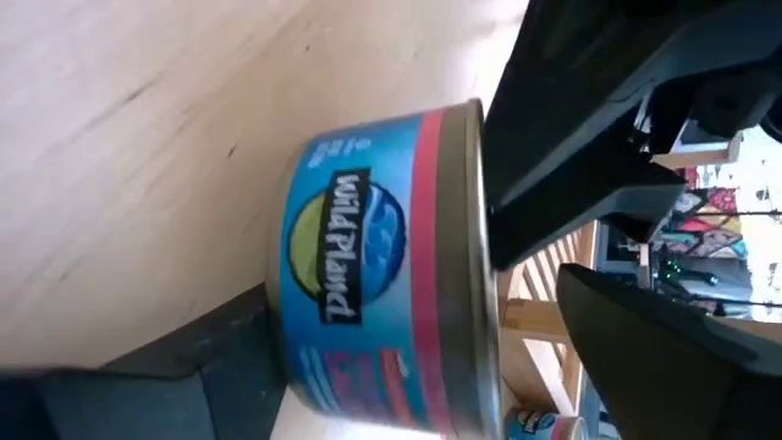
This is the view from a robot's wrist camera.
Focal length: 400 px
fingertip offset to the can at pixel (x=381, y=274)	1.2 centimeters left / 2.0 centimeters up / 2.9 centimeters back
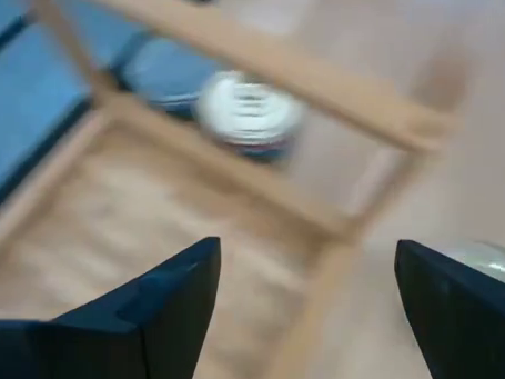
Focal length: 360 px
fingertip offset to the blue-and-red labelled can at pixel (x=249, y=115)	3.0 centimeters left / 1.5 centimeters up / 19.7 centimeters forward
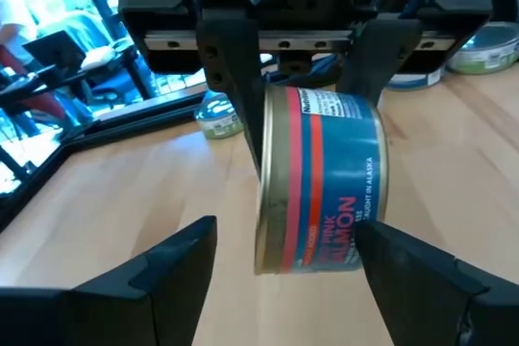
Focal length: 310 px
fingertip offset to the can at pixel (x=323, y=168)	1.2 centimeters right / 2.0 centimeters up / 0.7 centimeters forward
